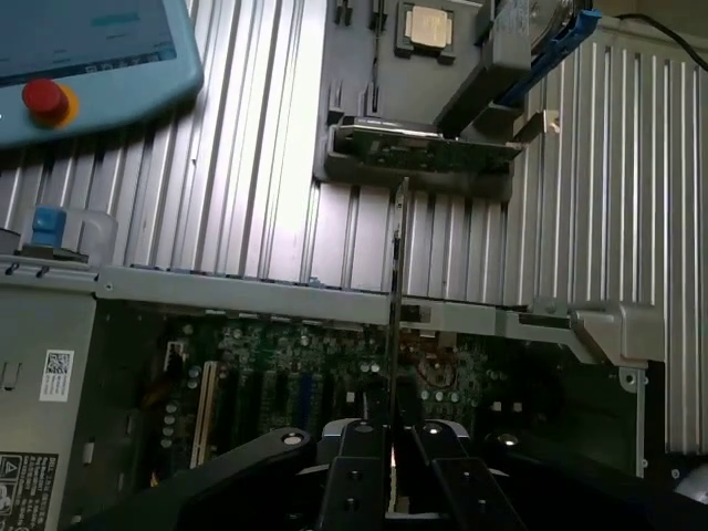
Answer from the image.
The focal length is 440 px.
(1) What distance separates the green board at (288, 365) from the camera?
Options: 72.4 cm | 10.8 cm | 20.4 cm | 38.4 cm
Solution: 38.4 cm
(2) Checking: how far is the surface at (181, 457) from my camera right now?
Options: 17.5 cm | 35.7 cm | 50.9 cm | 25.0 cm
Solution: 35.7 cm
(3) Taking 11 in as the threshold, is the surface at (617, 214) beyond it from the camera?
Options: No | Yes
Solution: Yes
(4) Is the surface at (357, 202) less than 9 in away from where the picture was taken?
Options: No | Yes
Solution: No
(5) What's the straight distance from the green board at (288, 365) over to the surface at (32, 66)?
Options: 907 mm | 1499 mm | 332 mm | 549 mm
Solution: 332 mm
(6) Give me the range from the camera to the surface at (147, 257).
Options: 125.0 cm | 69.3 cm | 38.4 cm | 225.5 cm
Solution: 38.4 cm
